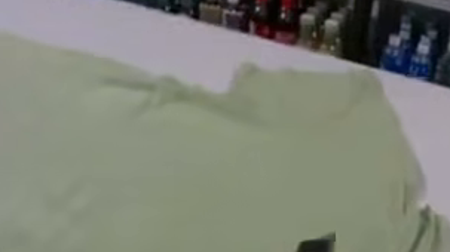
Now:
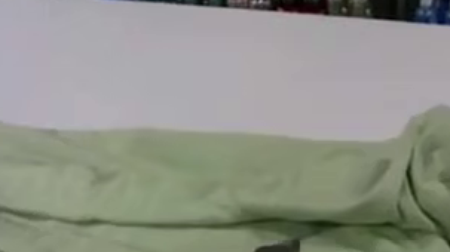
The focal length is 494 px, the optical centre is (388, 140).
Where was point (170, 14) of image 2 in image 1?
[143, 18]
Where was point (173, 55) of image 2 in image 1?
[140, 62]
